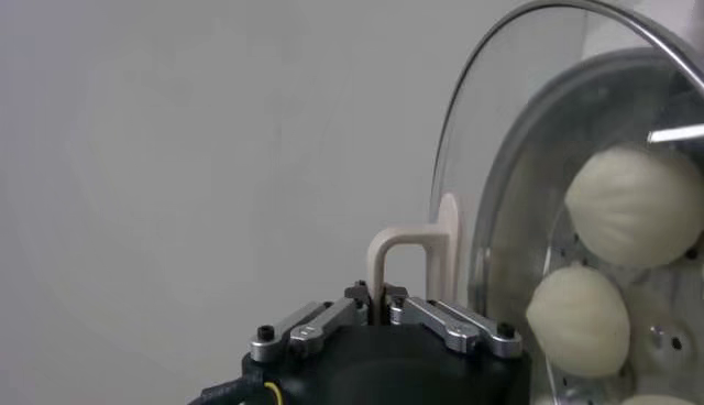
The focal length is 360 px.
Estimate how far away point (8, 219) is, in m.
0.57
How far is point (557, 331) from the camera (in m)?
0.25
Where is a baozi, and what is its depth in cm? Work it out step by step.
Location: (578, 315)
Endpoints: (540, 344), (623, 302)
Apparent size = sqrt((623 - 540)^2 + (344 - 302)^2) = 93 px
Actual size: about 6.2 cm
Depth = focal length * actual size / apparent size = 360 * 6.2 / 93 = 24.0 cm
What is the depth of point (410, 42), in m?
0.55
